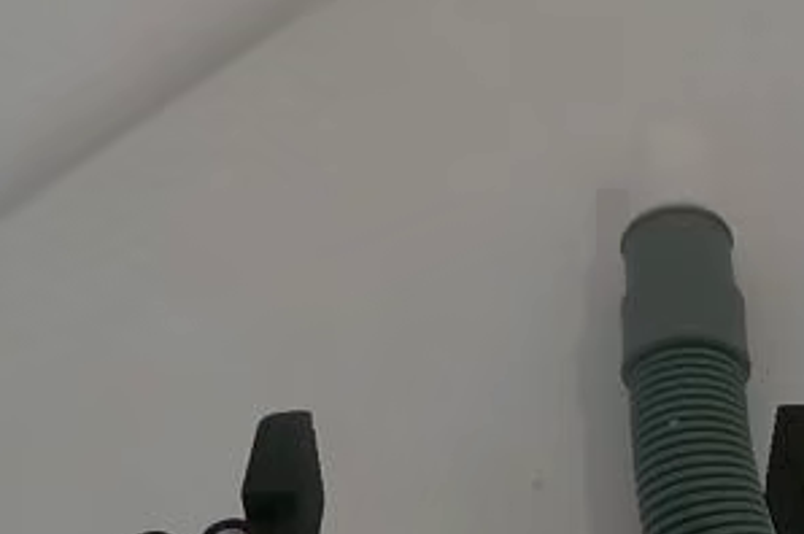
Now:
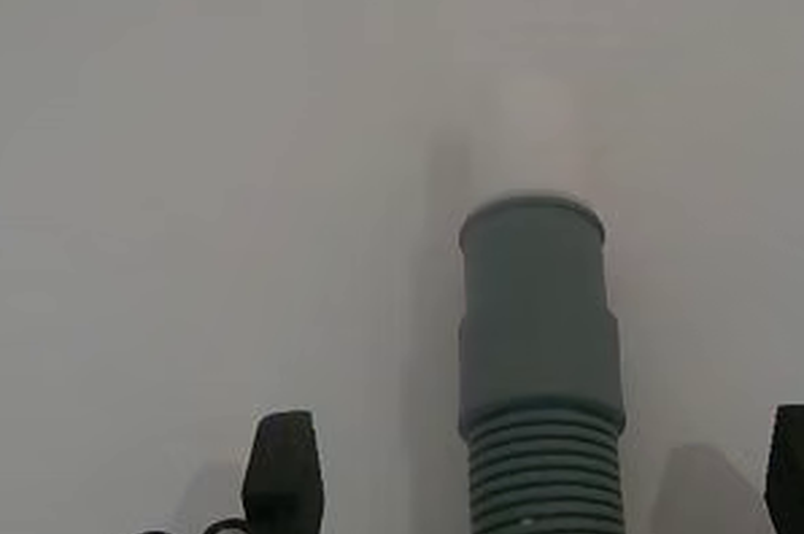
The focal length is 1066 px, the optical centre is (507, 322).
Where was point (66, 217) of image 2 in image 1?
[346, 237]
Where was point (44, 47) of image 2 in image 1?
[327, 128]
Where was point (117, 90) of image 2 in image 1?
[379, 154]
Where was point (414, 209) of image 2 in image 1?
[596, 224]
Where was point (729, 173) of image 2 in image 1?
out of view
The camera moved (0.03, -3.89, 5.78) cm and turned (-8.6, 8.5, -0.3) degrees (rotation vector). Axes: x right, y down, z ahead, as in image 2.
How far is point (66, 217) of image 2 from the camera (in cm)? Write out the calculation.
In image 1: (346, 237)
Lens distortion: small
Without the rotation = (346, 237) rotated by (8.6, -8.5, 0.3) degrees = (174, 65)
Shift in y = 65 - 217 = -152 px
Pixels from centre = 65 - 322 = -257 px
Depth = (focal length * move down - pixels from centre * move ahead) / shift = (1066 * (-3.89) - (-257) * 5.78) / (-152) = (-4146.74 - (-1485.46)) / (-152) = -2661.28 / (-152) = 17.5 cm
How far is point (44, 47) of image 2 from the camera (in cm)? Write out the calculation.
In image 1: (327, 128)
Lens distortion: small
Without the rotation = (327, 128) rotated by (8.6, -8.5, 0.3) degrees = (149, -56)
Shift in x = 149 - 44 = 105 px
Pixels from centre = 149 - 507 = -358 px
Depth = (focal length * move right - pixels from centre * move ahead) / shift = (1066 * 0.03 - (-358) * 5.78) / 105 = (31.98 - (-2069.24)) / 105 = 2101.22 / 105 = 20.0 cm
